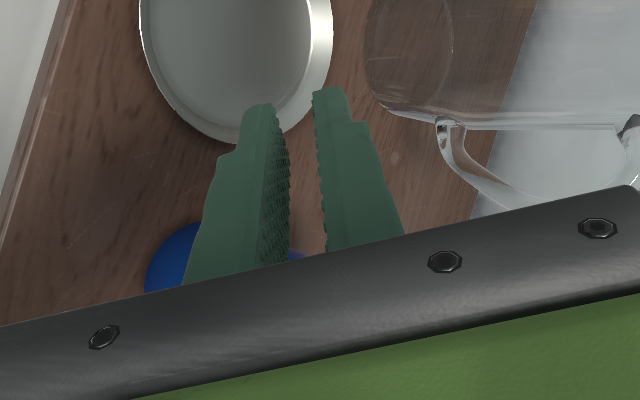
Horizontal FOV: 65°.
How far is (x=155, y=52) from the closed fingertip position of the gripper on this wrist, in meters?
0.13

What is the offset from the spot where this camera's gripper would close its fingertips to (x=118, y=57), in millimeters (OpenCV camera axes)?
(-96, -46, 71)

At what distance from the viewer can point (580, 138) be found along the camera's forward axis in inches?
19.30

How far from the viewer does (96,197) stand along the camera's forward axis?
26.2 centimetres

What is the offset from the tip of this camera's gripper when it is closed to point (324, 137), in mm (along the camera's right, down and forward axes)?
(9, 9, -43)

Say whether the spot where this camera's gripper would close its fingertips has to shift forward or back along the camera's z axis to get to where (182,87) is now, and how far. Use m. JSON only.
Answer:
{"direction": "forward", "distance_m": 0.097}

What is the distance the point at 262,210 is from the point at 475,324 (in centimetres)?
6.7

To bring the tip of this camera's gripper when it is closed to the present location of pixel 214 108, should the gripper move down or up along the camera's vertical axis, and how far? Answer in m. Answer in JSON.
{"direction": "up", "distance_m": 0.027}

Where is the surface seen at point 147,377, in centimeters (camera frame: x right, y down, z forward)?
(-2.2, 2.3, 6.5)

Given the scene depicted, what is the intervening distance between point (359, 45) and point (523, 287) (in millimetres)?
329

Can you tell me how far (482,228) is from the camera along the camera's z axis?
0.240 ft

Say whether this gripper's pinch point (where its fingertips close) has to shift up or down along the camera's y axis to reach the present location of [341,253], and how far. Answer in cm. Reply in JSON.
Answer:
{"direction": "down", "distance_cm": 3.5}

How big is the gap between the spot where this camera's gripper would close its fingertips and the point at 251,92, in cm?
13.9

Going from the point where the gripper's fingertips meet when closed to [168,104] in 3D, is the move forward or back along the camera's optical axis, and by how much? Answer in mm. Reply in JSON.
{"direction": "forward", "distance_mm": 95}

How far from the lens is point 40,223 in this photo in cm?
24.7

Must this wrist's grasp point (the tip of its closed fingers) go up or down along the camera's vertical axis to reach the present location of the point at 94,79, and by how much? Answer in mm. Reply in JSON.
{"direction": "up", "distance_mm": 33}

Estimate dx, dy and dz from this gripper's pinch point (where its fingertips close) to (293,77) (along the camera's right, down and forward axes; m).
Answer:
(-0.010, -0.054, 0.147)

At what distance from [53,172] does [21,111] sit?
0.23 meters

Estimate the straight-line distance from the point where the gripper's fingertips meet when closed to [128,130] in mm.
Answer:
126

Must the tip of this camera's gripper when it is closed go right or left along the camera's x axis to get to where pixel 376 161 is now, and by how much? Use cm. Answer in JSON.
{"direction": "right", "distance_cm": 2.1}
